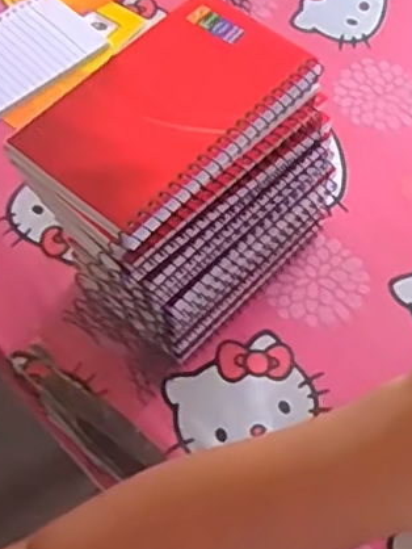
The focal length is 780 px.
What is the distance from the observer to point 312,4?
0.60m

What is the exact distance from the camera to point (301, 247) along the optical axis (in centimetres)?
48.8

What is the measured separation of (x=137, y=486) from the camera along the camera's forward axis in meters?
0.32

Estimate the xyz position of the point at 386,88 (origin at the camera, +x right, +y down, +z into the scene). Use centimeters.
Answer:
(13.0, -13.4, 54.8)

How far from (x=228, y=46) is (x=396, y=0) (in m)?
0.26

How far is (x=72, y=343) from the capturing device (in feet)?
1.53

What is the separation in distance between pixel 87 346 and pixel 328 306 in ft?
0.47

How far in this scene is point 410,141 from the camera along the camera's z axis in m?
0.52

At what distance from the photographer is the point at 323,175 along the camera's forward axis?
435mm

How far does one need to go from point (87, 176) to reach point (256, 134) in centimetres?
7.9

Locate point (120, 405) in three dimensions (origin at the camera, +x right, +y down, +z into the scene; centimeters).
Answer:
(-4.7, 7.4, 45.4)

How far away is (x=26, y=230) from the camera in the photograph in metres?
0.52

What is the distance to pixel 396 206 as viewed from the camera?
0.49 metres

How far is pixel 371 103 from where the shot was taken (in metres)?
0.54

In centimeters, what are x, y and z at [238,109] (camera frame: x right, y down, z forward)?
(1.6, -7.7, 36.6)

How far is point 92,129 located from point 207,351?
15.5 centimetres
